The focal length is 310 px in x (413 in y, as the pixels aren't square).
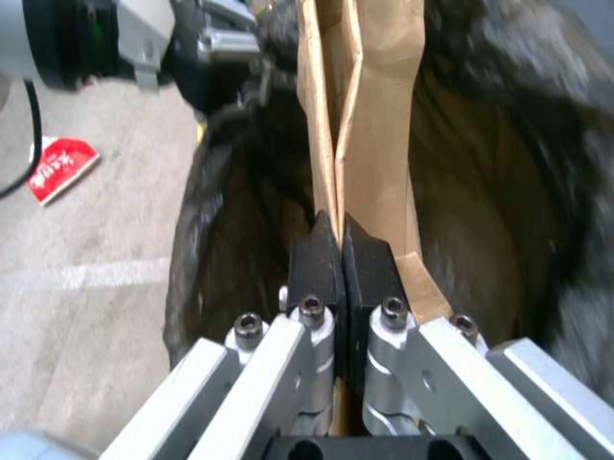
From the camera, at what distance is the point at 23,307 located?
0.682 metres

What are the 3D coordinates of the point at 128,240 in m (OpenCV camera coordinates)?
(-0.428, 0.018, 0.738)

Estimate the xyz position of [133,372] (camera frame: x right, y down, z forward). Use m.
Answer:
(-0.331, 0.203, 0.587)

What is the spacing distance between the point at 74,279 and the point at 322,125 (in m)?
0.783

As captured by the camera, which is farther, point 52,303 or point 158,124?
point 158,124

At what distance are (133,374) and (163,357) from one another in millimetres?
59

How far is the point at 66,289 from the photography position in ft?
2.274

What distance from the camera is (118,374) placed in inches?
23.13

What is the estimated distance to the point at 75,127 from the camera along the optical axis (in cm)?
98.9

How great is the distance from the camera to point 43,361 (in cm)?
61.9

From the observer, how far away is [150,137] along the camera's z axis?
0.915 m

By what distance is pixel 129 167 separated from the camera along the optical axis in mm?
861

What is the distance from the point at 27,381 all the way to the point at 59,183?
0.433 m

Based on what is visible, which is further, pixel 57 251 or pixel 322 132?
pixel 57 251

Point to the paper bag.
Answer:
[377,128]

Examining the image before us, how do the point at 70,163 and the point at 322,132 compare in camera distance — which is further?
the point at 70,163

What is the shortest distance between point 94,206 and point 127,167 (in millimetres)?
118

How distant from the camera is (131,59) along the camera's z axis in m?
0.229
